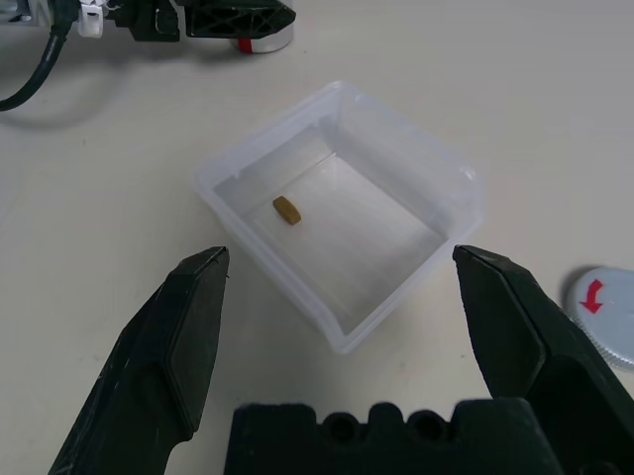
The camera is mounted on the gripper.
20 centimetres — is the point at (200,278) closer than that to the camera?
Yes.
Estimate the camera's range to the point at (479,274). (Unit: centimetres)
Approx. 10.9 centimetres.
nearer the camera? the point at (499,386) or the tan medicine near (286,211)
The point at (499,386).
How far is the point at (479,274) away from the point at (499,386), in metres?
Approx. 0.030 metres.
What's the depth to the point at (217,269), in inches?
Approx. 4.7 inches.
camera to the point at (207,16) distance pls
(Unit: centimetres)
Approx. 26.8 centimetres.
